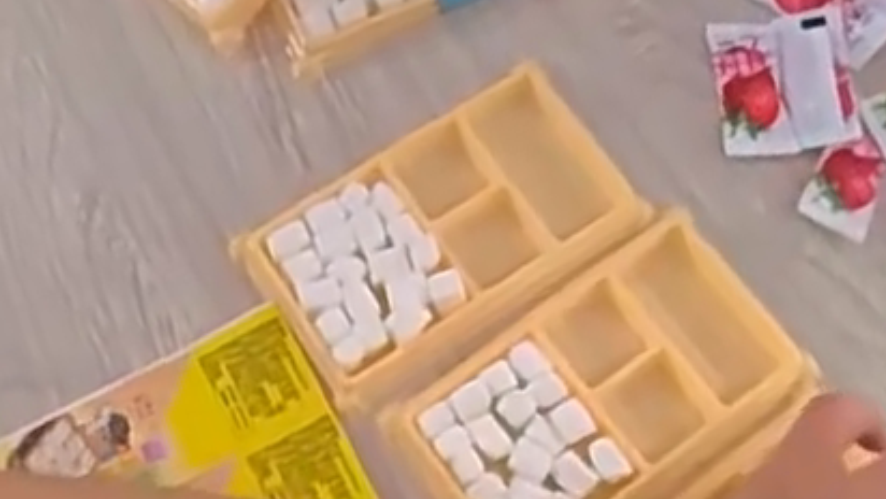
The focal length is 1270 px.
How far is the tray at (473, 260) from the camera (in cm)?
45.8
